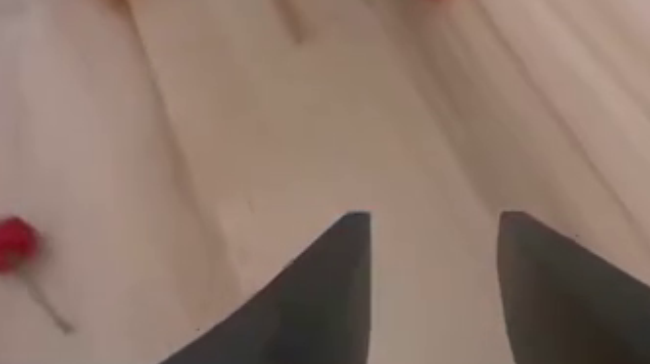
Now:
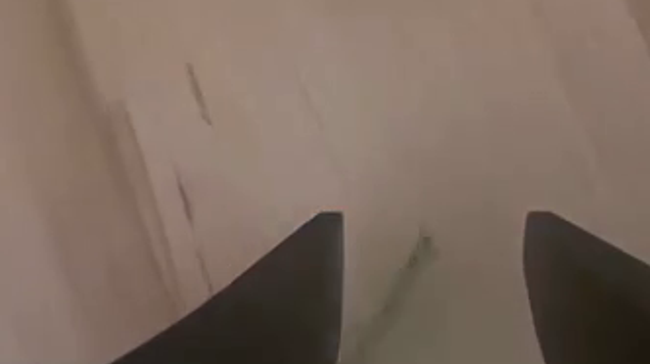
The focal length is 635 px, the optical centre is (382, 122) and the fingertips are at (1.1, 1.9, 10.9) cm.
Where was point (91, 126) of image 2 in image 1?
[199, 224]
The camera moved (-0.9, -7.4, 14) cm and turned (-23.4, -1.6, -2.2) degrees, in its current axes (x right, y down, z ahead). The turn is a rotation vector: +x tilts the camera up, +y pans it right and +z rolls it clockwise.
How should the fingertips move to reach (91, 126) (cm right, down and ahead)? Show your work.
Same point in image 1: (199, 224)
Lens distortion: small
With the camera's turn undone = (199, 224) rotated by (23.4, 1.6, 2.2) degrees = (216, -46)
Parallax in y = -46 - 126 = -172 px
Pixels from centre = -46 - 122 = -168 px
Depth = (focal length * move down - pixels from centre * move ahead) / parallax = (635 * (-7.4) - (-168) * 14) / (-172) = (-4699 - (-2352)) / (-172) = -2347 / (-172) = 13.6 cm
Right of the camera = (x - centre x) * depth / focal length = (91 - 382) * 13.6 / 635 = -6.2 cm
Down from the camera = (y - centre y) * depth / focal length = (126 - 122) * 13.6 / 635 = 0.1 cm
From the fingertips = (right, down, depth) - fingertips = (-6.2, 0.1, 13.6) - (1.1, 1.9, 10.9) = (-7.3, -1.8, 2.7) cm
Would the fingertips close on that exact spot? no
